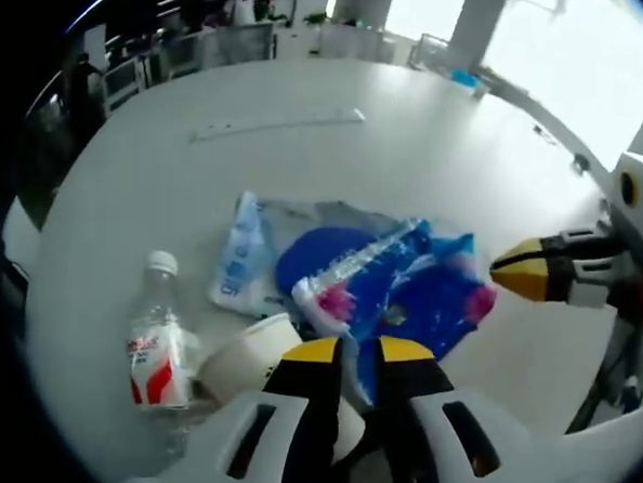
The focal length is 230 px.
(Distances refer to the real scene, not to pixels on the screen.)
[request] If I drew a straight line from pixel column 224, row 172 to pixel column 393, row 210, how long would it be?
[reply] Around 208 mm.
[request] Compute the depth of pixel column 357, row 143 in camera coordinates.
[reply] Around 313 mm.
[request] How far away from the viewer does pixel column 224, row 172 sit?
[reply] Around 261 mm.
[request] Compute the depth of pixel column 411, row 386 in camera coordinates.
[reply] Around 59 mm.
